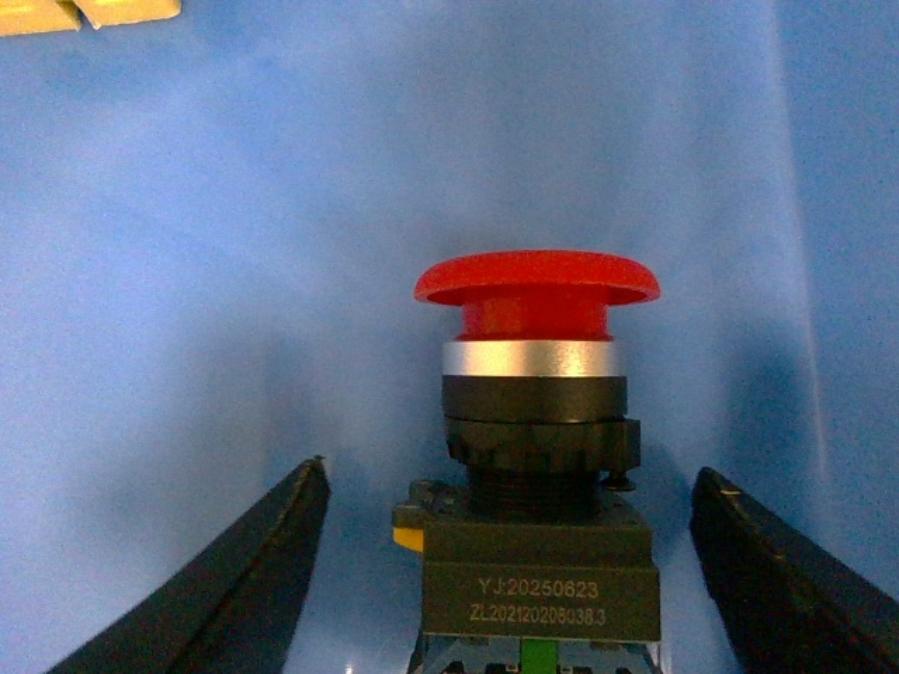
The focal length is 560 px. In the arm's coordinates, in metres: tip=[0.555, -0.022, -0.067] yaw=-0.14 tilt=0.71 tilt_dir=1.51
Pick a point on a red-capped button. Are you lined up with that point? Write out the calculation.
Red-capped button: at (537, 421)
Where the gripper would land if it went straight down: (498, 463)
Gap right in the image ≈ 0.005 m
Gap up in the image ≈ 0.007 m
Image right, in the arm's axes = (cos(yaw), sin(yaw)) = (cos(-0.14), sin(-0.14)) = (0.990, -0.140)
Image up, in the arm's axes = (-sin(yaw), cos(yaw)) = (0.140, 0.990)
Move = gap right × image right + gap up × image up = 0.005 × (0.990, -0.140) + 0.007 × (0.140, 0.990) = (0.006, 0.006) m
New position = tip + move = (0.555, -0.022) + (0.006, 0.006) = (0.561, -0.016) m
Length of the move = √(0.006² + 0.006²) = 0.008 m
Lined up (within 0.02 m)? 0.008 < 0.02, so yes
